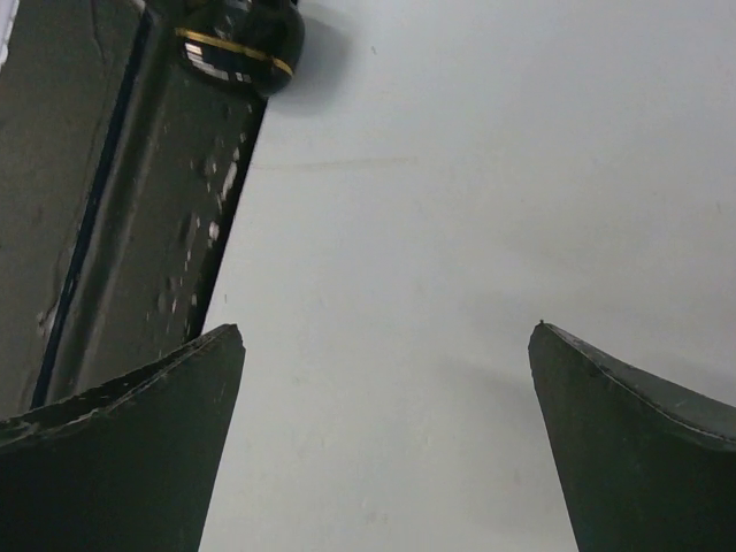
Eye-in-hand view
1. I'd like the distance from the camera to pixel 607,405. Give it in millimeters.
About 96 millimeters.
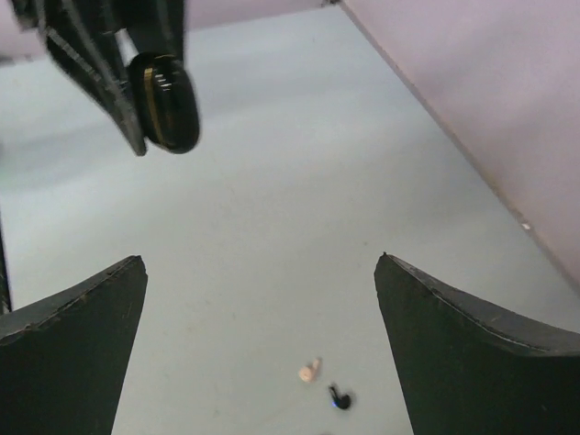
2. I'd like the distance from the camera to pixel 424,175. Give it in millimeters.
About 652 millimeters.
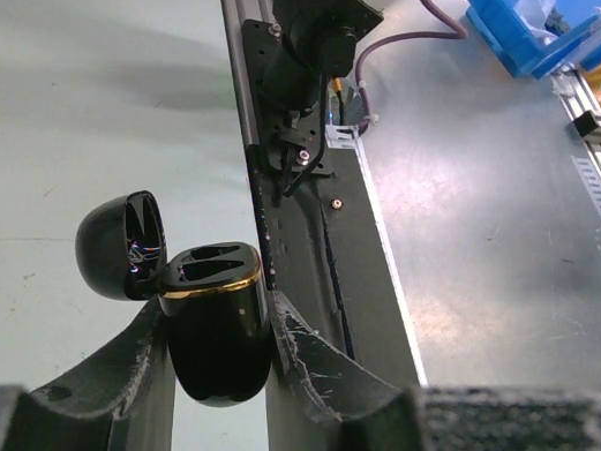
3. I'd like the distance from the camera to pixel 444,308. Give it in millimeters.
About 484 millimeters.
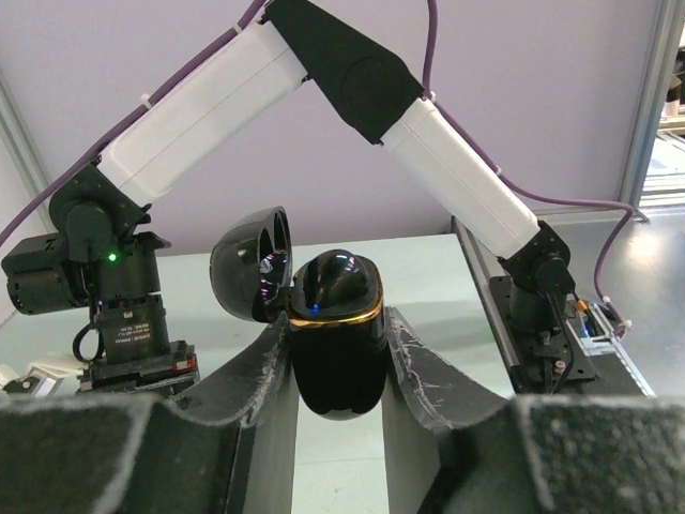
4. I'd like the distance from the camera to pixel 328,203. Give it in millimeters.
About 825 millimeters.
